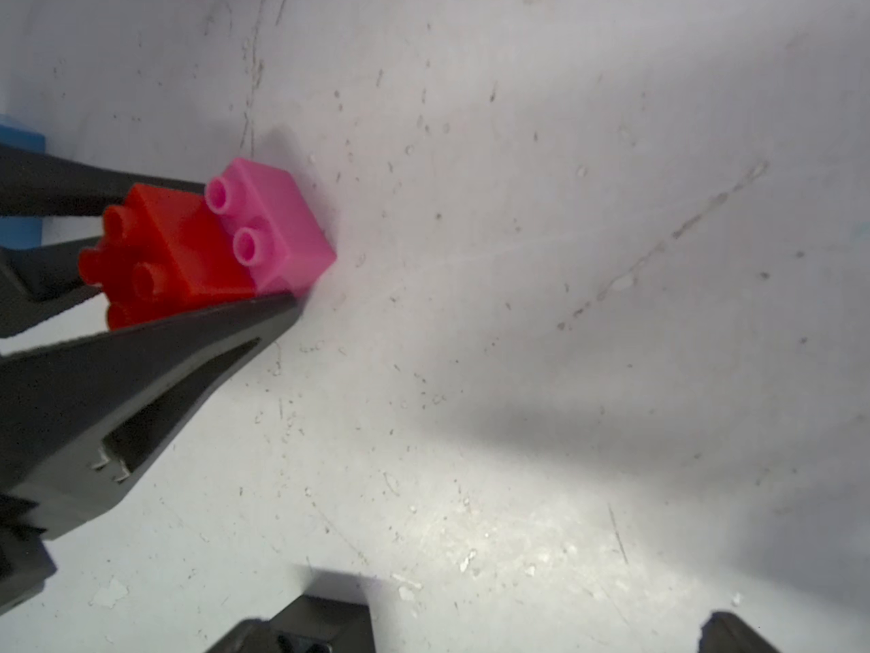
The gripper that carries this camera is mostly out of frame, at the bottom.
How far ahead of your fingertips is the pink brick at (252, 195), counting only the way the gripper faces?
Roughly 7.0 centimeters

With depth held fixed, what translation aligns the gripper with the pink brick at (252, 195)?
6.4 centimeters left, then 7.4 centimeters up

